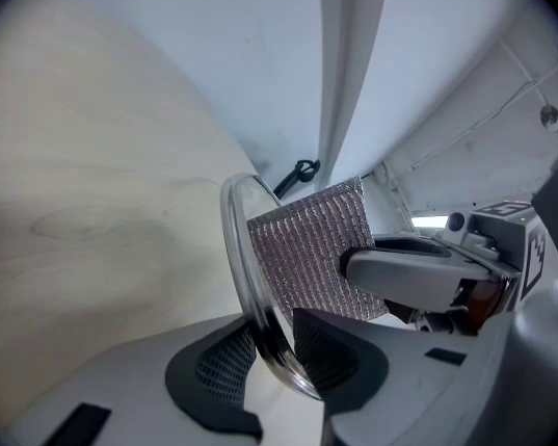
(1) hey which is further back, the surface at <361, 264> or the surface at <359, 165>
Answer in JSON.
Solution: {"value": "surface at <359, 165>"}
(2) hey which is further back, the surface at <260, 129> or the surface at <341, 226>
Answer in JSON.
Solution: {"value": "surface at <260, 129>"}
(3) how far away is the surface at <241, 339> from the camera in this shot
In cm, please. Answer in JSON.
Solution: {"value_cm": 7.8}
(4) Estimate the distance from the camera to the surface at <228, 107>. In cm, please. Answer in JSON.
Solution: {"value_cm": 64.9}
